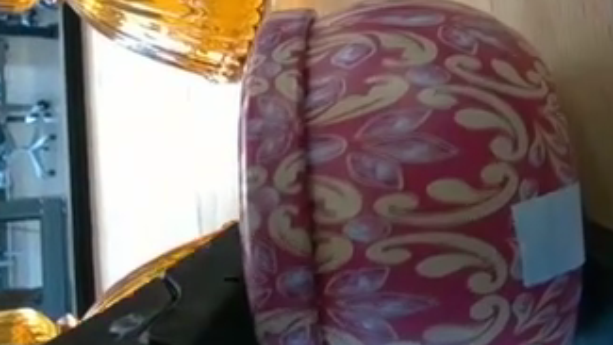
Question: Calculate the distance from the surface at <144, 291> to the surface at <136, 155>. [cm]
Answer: Roughly 44.4 cm

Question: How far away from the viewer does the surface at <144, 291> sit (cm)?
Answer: Roughly 7.4 cm

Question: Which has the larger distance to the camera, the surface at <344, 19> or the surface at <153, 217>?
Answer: The surface at <153, 217>

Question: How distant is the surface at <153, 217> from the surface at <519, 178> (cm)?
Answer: Roughly 41.7 cm

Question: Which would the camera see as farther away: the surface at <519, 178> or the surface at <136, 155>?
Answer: The surface at <136, 155>

